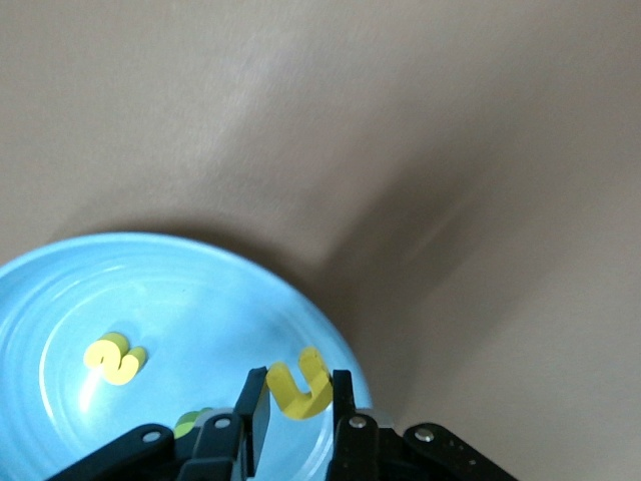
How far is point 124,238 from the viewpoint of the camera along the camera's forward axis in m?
0.150

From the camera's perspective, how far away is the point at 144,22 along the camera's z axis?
0.501ft

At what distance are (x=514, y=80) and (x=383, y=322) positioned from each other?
0.122 m

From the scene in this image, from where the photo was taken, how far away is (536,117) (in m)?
0.166

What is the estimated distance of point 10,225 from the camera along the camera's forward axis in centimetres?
17.5

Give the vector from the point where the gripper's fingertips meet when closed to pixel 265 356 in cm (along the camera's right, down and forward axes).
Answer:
(-1.8, -0.8, 2.4)

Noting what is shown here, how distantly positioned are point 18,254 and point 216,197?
98 mm

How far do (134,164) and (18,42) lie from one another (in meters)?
0.062

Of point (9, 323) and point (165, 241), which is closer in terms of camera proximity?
point (165, 241)

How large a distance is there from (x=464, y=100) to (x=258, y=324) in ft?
0.441

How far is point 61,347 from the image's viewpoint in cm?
18.6

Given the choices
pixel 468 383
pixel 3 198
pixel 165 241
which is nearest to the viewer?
pixel 165 241

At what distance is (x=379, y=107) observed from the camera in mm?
164

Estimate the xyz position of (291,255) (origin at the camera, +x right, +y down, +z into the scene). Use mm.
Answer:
(-15, 5, 181)

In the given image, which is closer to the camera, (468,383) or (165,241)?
(165,241)

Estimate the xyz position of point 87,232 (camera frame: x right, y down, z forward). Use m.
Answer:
(-0.108, -0.005, 0.176)

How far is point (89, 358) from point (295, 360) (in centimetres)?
9.7

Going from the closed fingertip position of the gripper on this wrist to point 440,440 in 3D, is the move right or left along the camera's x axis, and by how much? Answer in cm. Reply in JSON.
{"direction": "right", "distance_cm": 4.2}

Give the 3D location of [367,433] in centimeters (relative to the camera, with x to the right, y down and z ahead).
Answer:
(1.3, 5.4, 11.2)

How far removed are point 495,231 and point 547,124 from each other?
51 mm

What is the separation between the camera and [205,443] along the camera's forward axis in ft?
0.347

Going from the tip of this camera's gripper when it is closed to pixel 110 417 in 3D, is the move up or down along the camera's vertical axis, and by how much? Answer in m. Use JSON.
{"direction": "down", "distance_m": 0.027}

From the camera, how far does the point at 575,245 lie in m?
0.182

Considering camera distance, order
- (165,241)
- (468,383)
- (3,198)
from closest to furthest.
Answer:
(165,241), (3,198), (468,383)

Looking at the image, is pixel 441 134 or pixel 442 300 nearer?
pixel 441 134

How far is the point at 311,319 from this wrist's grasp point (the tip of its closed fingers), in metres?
0.031

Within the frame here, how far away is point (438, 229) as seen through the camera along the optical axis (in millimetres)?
179
